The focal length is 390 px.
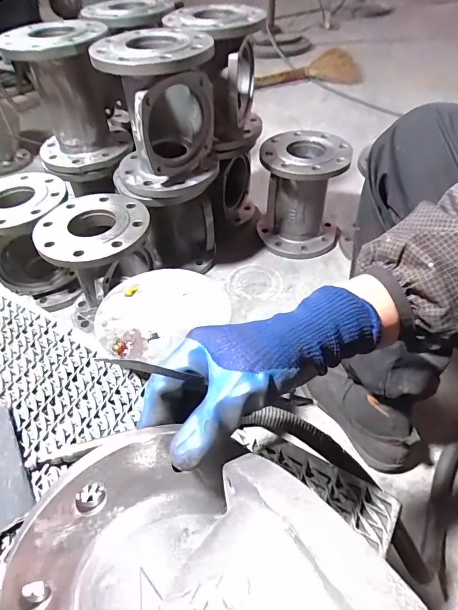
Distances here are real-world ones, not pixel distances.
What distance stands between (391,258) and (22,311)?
49.6 centimetres

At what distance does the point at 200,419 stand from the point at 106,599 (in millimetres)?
101

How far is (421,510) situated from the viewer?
562 mm

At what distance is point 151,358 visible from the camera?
0.439 m

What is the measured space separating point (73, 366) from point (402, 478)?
1.617 feet

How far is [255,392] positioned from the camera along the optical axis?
23.5cm

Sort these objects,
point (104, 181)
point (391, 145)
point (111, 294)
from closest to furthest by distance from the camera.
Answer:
point (391, 145) → point (111, 294) → point (104, 181)

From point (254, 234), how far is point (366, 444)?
0.614m

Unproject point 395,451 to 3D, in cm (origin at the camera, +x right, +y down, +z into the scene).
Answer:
(23.1, 20.3, 54.7)

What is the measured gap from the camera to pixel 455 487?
56.5cm

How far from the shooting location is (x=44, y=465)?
0.399 m

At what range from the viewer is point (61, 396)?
0.460 meters

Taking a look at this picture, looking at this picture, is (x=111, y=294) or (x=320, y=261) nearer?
(x=111, y=294)

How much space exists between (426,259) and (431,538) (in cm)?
41.6

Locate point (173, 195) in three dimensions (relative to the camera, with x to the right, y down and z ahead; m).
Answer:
(-0.102, -0.200, 0.704)

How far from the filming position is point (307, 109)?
1.609 meters

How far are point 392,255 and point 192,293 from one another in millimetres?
289

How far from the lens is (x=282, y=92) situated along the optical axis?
169.8 cm

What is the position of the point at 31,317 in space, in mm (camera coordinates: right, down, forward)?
(-280, 18, 541)

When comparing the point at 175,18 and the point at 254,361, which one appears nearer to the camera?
the point at 254,361

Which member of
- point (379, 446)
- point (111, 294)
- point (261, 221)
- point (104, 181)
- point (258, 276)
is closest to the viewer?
point (111, 294)

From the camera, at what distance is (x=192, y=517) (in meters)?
0.237
